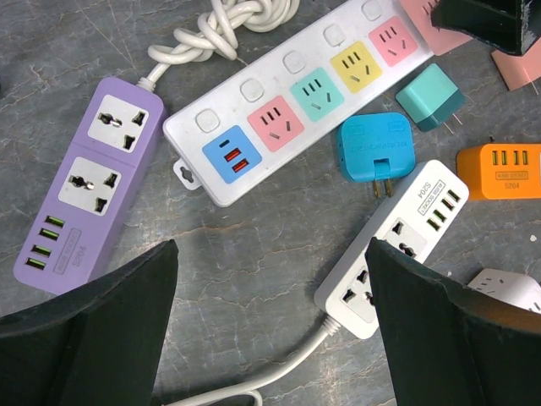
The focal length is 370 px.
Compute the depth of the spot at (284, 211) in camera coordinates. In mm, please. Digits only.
312
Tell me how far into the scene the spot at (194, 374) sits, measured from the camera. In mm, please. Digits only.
294
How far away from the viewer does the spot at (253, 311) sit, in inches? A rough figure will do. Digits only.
12
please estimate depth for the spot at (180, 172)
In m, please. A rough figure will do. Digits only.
0.30
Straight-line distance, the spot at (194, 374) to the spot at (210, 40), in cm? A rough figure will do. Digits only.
26
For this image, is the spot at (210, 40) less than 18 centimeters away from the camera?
no
